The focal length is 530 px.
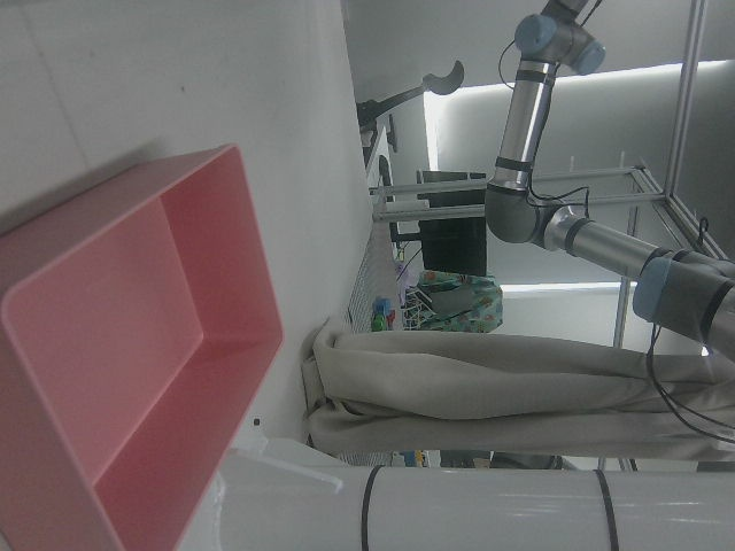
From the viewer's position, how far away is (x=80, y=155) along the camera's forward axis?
0.46 meters

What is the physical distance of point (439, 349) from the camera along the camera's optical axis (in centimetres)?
103.6

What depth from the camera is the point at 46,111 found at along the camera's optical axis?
425 mm

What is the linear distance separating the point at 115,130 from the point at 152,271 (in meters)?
0.14

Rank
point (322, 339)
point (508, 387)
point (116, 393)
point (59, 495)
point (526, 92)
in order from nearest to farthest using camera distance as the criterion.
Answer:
point (59, 495) → point (116, 393) → point (508, 387) → point (322, 339) → point (526, 92)

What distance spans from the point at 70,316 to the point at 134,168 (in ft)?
0.54

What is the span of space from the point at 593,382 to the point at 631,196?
876 millimetres

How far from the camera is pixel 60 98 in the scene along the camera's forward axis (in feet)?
1.45

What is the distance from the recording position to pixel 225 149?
50.9cm

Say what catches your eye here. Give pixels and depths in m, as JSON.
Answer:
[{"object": "white pedestal", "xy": [459, 505], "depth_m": 0.586}, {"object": "grey curtain", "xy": [517, 392], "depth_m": 0.955}]

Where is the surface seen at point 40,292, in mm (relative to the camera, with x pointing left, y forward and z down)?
(255, 410, 15)

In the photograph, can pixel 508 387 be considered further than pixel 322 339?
No

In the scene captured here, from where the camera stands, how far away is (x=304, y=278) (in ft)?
3.43

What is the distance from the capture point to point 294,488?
2.069ft

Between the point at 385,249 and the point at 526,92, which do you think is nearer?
the point at 526,92

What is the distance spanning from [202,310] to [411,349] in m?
0.50

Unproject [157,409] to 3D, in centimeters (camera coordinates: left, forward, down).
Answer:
(21.6, 53.9, 13.9)

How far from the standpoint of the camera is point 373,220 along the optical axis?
1792mm
